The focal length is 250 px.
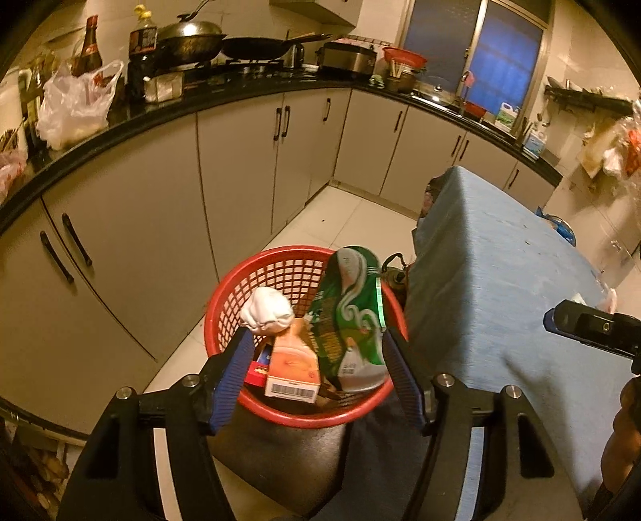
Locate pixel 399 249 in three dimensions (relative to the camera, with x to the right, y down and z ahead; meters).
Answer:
(0.469, -0.099, 1.377)

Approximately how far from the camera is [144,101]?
0.37 meters

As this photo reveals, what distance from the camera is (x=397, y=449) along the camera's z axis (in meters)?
0.17

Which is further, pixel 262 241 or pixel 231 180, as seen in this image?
pixel 262 241

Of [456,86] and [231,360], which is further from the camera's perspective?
[456,86]

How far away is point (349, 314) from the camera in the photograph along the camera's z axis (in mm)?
220

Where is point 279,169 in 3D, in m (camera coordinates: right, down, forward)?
(-0.163, -0.401, 0.954)

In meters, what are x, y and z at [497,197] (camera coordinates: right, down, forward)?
(0.405, -0.156, 0.435)

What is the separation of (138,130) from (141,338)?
56.6cm

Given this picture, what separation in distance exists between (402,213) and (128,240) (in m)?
1.60

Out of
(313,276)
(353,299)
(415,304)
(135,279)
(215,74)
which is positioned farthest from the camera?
(215,74)

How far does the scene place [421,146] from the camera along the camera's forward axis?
4.146ft

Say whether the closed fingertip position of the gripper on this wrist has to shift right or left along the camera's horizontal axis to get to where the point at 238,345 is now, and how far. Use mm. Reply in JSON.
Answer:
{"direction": "left", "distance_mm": 34}

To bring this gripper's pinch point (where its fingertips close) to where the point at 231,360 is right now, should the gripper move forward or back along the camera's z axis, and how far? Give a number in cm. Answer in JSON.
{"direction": "back", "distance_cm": 4.2}

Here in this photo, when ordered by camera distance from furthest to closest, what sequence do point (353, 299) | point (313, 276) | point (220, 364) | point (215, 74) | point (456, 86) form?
point (456, 86) > point (215, 74) > point (313, 276) > point (353, 299) > point (220, 364)

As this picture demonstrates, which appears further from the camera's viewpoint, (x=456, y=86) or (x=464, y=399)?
(x=456, y=86)

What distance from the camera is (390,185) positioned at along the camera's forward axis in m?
1.53

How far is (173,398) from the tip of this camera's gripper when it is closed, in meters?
0.08

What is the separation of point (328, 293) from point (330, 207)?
1.35m

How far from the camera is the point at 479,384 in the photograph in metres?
0.15

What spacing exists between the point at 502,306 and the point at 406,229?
4.579ft

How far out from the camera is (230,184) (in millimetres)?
712

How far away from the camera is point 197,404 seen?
0.210 ft

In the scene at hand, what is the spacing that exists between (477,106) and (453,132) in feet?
2.13

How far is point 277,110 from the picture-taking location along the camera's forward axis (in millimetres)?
721

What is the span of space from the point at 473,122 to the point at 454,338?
1607mm

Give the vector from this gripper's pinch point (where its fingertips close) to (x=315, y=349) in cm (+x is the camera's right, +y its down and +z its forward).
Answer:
(-0.3, 5.2, 11.8)
